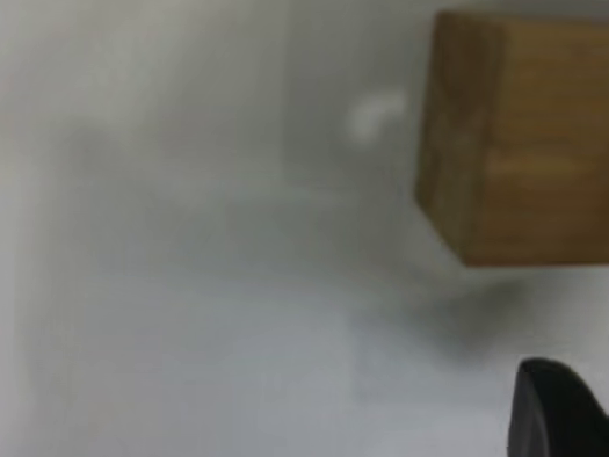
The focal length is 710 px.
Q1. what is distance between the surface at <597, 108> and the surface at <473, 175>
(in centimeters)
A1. 2.0 centimeters

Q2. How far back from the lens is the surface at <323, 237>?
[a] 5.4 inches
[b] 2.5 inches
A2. a

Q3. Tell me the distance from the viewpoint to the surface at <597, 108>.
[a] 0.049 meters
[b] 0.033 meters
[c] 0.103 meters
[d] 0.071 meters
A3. c

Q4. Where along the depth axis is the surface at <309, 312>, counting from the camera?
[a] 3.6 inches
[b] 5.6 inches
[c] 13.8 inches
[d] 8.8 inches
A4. b

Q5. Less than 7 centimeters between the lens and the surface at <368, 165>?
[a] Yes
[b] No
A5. b

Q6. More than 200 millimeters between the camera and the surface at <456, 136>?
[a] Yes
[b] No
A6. b

